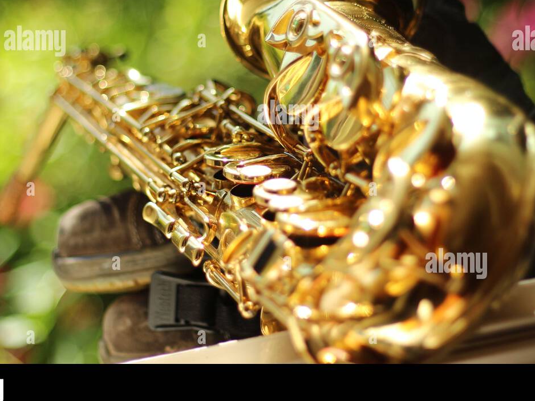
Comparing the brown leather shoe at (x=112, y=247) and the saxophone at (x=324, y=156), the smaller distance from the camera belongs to the saxophone.
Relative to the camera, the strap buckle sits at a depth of seventy-one centimetres.
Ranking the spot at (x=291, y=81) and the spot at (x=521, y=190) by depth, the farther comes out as the spot at (x=291, y=81).
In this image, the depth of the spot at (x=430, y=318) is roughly forty-seven centimetres.
